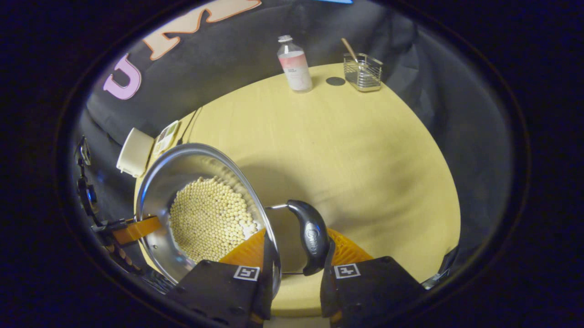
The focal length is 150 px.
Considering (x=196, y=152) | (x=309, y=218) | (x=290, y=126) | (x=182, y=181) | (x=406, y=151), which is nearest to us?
(x=309, y=218)

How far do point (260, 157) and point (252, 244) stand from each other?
0.22 metres

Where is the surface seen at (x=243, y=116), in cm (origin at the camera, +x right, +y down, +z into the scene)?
(-13.6, -16.1, 36.9)

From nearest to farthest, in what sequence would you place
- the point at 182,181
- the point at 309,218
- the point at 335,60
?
the point at 309,218
the point at 182,181
the point at 335,60

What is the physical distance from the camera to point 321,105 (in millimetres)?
321

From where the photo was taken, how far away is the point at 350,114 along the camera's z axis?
11.51 inches

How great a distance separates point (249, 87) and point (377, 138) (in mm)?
459

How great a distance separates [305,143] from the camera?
0.942 feet

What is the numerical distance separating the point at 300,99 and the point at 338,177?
0.815ft

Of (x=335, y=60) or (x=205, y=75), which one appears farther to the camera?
(x=335, y=60)

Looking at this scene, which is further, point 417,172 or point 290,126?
point 290,126

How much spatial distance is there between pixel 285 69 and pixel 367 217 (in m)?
0.40

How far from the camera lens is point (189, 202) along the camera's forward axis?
199 millimetres

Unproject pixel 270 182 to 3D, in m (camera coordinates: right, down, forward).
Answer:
(-0.040, 0.032, 0.269)

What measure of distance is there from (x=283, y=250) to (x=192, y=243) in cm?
15.6

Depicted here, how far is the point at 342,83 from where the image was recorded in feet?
1.12

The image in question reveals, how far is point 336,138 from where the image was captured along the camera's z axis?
276 mm

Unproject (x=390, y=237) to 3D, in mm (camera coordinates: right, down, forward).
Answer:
(164, 133, 178)

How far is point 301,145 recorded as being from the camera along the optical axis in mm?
288

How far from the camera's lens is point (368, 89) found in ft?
0.95

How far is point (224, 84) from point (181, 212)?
0.49 meters

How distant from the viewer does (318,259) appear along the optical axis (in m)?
0.09

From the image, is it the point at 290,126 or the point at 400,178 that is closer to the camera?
the point at 400,178
